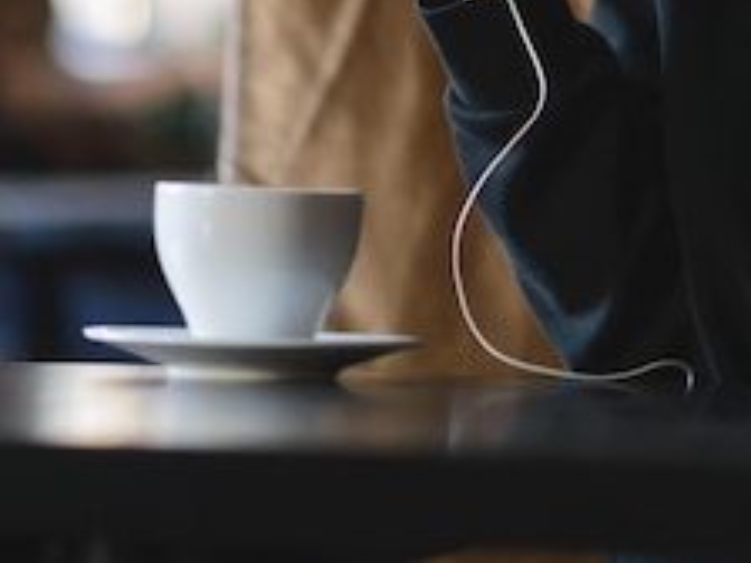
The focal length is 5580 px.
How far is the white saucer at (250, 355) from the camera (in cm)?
228.2
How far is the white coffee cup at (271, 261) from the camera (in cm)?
231.3
